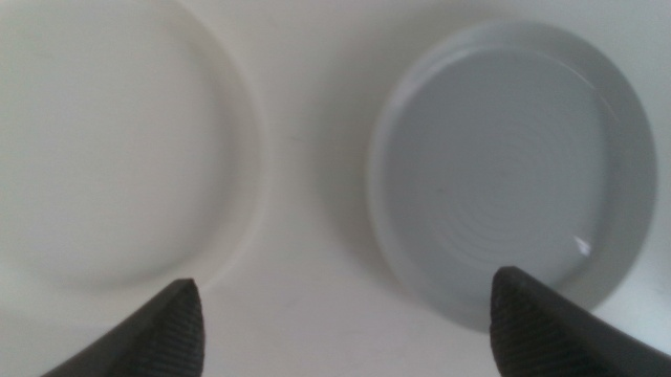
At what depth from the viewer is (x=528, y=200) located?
287 mm

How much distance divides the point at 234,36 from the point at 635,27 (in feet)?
0.814

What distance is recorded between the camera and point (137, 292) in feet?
0.828

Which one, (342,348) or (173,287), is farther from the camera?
(342,348)

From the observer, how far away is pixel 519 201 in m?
0.286

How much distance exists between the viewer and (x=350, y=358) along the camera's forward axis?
0.278 m

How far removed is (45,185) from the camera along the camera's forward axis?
242 mm

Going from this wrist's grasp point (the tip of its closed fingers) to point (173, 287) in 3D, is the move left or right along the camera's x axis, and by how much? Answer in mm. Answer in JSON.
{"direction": "left", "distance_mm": 42}

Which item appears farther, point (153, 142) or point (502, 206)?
point (502, 206)

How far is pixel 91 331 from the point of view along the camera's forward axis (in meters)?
0.250

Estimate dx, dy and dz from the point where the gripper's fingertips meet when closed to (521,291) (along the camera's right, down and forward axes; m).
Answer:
(0.036, -0.009, -0.018)

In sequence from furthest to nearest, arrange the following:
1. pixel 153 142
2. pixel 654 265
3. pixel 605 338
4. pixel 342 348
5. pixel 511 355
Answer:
pixel 654 265 > pixel 342 348 > pixel 153 142 > pixel 511 355 > pixel 605 338

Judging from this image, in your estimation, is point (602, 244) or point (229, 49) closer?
point (229, 49)

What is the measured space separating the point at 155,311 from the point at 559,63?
0.909ft

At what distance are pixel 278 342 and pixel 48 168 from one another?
0.152 m

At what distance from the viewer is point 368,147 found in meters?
0.271

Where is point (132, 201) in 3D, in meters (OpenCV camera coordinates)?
(-0.106, 0.007, 0.250)

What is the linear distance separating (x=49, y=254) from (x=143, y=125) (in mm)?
81

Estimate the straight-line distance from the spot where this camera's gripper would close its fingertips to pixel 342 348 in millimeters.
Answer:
169

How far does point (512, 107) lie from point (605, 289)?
12.3cm

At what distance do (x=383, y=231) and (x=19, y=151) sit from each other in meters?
0.193

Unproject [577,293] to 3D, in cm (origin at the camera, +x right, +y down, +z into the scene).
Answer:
(14.6, 6.3, 28.8)

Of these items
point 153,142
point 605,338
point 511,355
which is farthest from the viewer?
point 153,142

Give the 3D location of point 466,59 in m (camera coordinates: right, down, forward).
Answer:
(0.077, -0.076, 0.279)

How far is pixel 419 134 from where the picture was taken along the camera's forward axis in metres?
0.272

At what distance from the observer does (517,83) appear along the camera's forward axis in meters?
0.284

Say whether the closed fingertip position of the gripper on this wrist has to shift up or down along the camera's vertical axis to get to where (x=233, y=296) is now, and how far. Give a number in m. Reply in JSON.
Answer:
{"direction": "down", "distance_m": 0.029}
